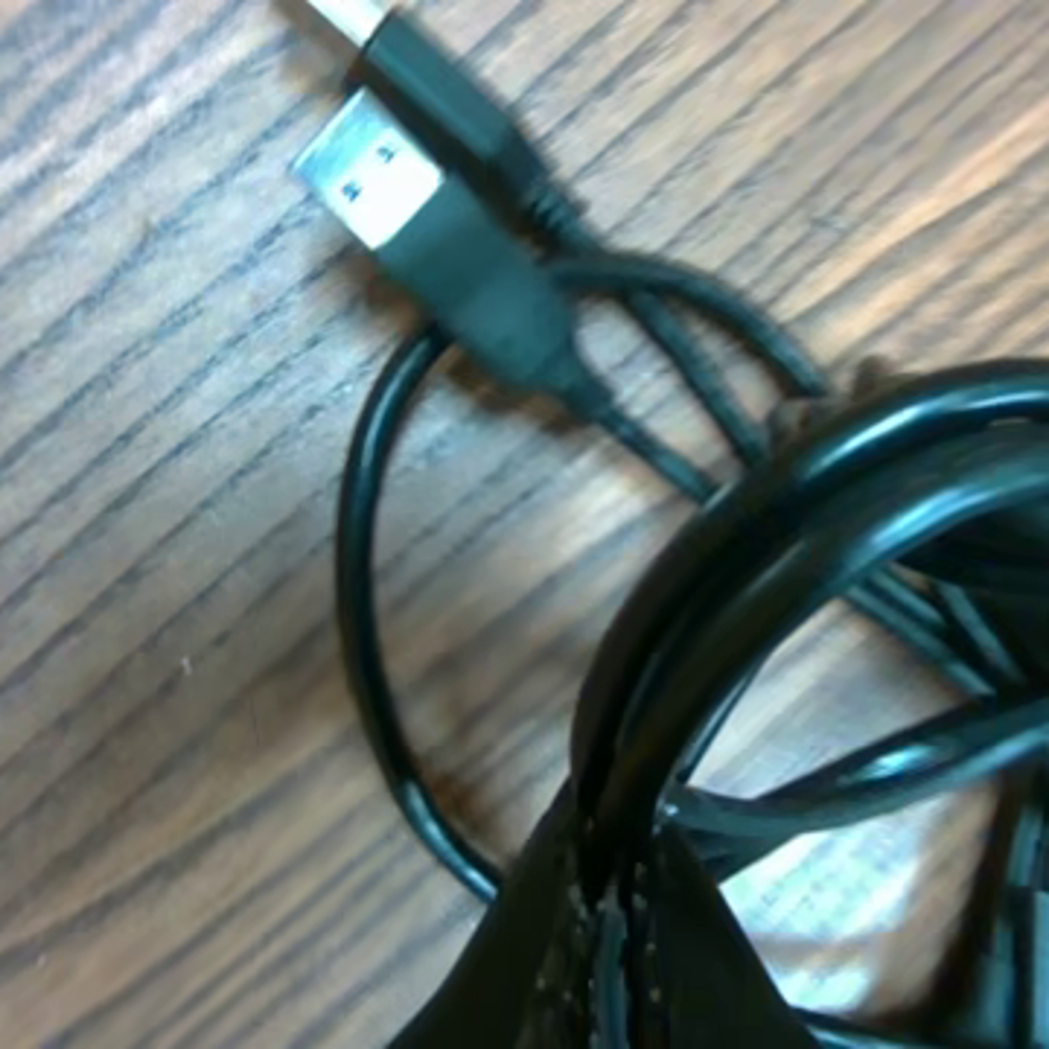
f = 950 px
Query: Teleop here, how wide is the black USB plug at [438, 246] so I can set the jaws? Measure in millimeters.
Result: 13
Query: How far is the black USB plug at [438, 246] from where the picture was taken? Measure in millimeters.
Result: 108
